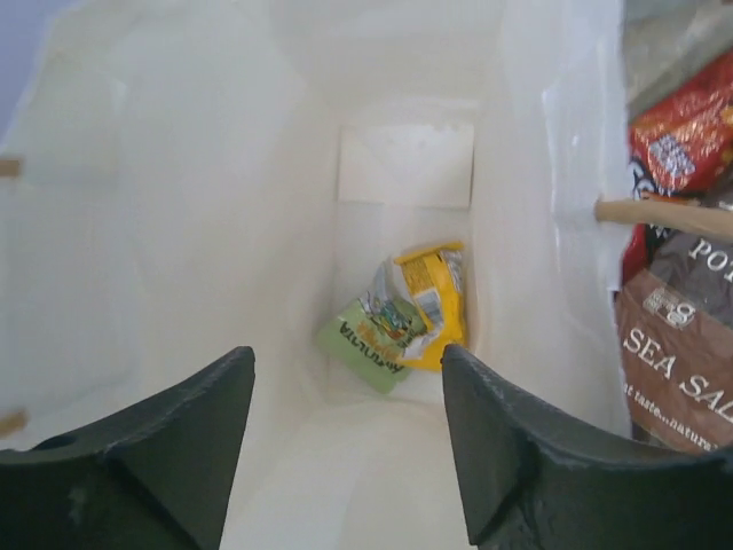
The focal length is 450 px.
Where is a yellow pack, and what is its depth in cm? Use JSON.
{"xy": [431, 269], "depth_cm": 37.7}
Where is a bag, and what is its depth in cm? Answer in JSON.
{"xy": [214, 191], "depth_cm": 22.9}
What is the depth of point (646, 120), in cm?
34.2
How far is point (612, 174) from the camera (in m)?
0.10
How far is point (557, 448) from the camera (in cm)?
6.5
